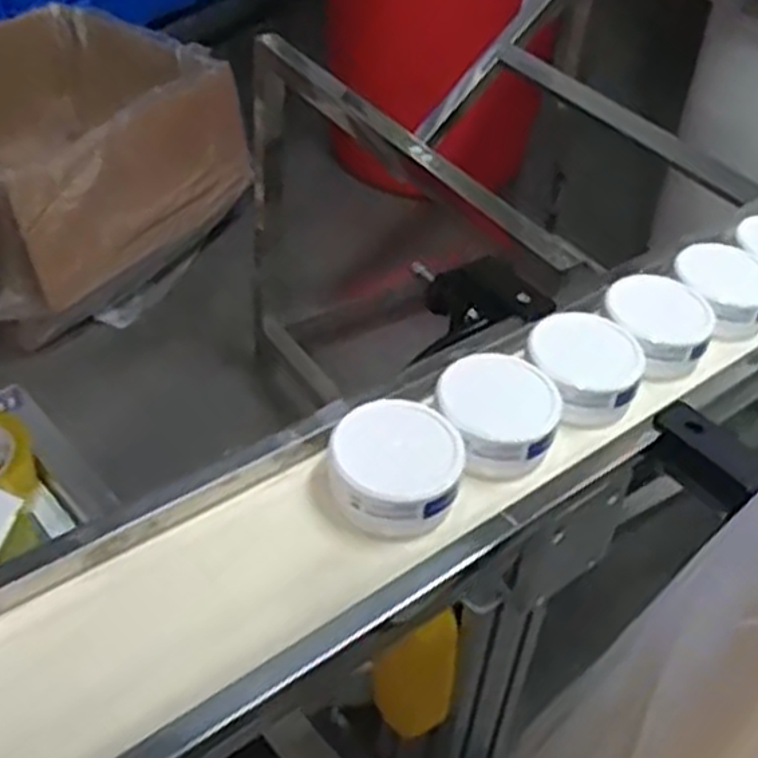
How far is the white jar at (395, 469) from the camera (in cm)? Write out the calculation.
Edges: (325, 468), (465, 468)
Actual size ≈ 8.0 cm
Apparent size = 465 - 325 = 140 px
Focal length ≈ 940 px
Distance from the camera = focal length * actual size / apparent size = 940 * 8.0 / 140 = 53.7 cm
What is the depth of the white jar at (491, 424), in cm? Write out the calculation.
Edges: (436, 407), (562, 407)
Actual size ≈ 7.8 cm
Apparent size = 562 - 436 = 126 px
Distance from the camera = focal length * actual size / apparent size = 940 * 7.8 / 126 = 58.2 cm
